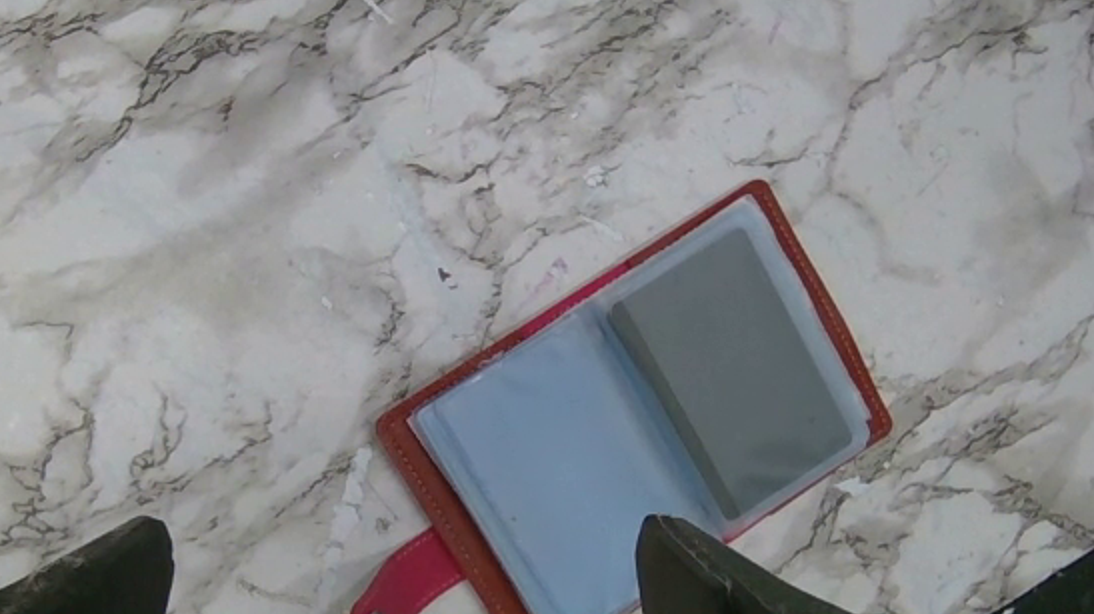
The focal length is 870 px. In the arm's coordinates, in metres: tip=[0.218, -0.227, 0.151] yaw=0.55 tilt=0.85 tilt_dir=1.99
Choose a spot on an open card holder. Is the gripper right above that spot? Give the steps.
Open card holder: at (637, 425)
Where the gripper would land: (362, 472)
Offset right in the picture: about 0.092 m
Offset up in the picture: about 0.015 m
Picture right, in the arm's axes = (cos(yaw), sin(yaw)) = (cos(0.55), sin(0.55)) = (0.853, 0.523)
Picture up, in the arm's axes = (-sin(yaw), cos(yaw)) = (-0.523, 0.853)
Move = offset right * picture right + offset up * picture up = 0.092 * (0.853, 0.523) + 0.015 * (-0.523, 0.853) = (0.071, 0.061) m
Goal = tip + move = (0.218, -0.227) + (0.071, 0.061) = (0.289, -0.166) m
Distance to move = sqrt(0.071^2 + 0.061^2) = 0.094 m
Lined up (within 0.02 m)? 0.094 >= 0.02, so no
